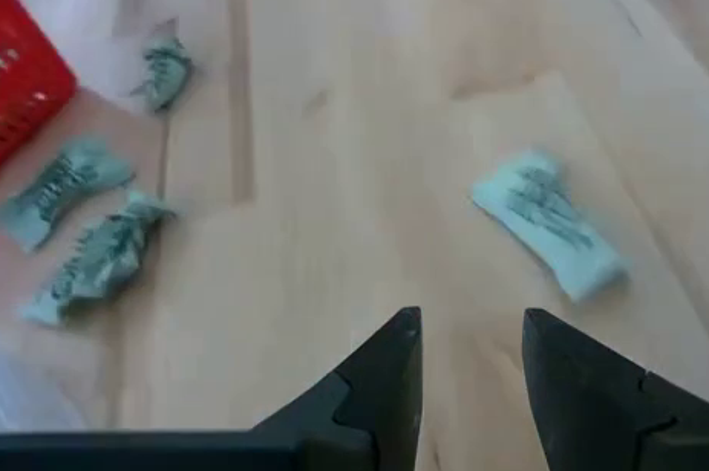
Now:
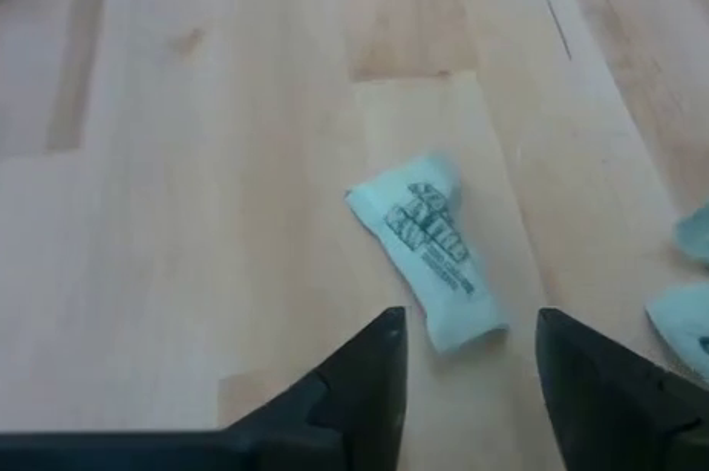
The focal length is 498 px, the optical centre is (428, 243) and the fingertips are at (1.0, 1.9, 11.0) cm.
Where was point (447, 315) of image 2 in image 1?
[574, 269]
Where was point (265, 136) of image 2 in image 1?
[392, 161]
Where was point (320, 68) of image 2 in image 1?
[425, 98]
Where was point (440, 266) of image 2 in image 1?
[560, 231]
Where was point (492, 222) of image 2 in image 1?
[598, 187]
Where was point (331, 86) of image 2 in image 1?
[437, 111]
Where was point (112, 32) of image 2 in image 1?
[261, 108]
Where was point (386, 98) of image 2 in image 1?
[484, 109]
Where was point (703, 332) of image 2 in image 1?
out of view
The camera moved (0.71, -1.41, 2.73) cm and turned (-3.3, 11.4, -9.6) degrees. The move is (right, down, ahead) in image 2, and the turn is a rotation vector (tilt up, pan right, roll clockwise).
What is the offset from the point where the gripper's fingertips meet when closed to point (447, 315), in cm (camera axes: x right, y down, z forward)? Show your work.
Match in image 1: (574, 269)
Lens distortion: small
Corrected for the turn = (574, 269) rotated by (3.3, -11.4, 9.6) degrees = (468, 255)
Parallax in y = 255 - 315 = -60 px
Pixels from centre = 255 - 243 = 12 px
Depth = (focal length * move down - pixels from centre * move ahead) / parallax = (498 * (-1.41) - 12 * 2.73) / (-60) = (-702.18 - 32.76) / (-60) = -734.94 / (-60) = 12.2 cm
Right of the camera = (x - centre x) * depth / focal length = (447 - 428) * 12.2 / 498 = 0.5 cm
Down from the camera = (y - centre y) * depth / focal length = (315 - 243) * 12.2 / 498 = 1.8 cm
Offset = (right, down, depth) - fingertips = (0.5, 1.8, 12.2) - (1.0, 1.9, 11.0) = (-0.5, -0.1, 1.2) cm
If I closed now, would that point be between the fingertips? maybe
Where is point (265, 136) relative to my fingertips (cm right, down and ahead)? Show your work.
Match in image 1: (392, 161)
Lens distortion: small
Corrected for the turn = (392, 161) rotated by (3.3, -11.4, 9.6) degrees = (307, 114)
Parallax in x = 307 - 265 = 42 px
Pixels from centre = 307 - 428 = -121 px
Depth = (focal length * move right - pixels from centre * move ahead) / parallax = (498 * 0.71 - (-121) * 2.73) / 42 = (353.58 - (-330.33)) / 42 = 683.91 / 42 = 16.3 cm
Right of the camera = (x - centre x) * depth / focal length = (265 - 428) * 16.3 / 498 = -5.3 cm
Down from the camera = (y - centre y) * depth / focal length = (136 - 243) * 16.3 / 498 = -3.5 cm
Offset = (right, down, depth) - fingertips = (-5.3, -3.5, 16.3) - (1.0, 1.9, 11.0) = (-6.3, -5.4, 5.3) cm
If I closed now, would that point be between the fingertips? no
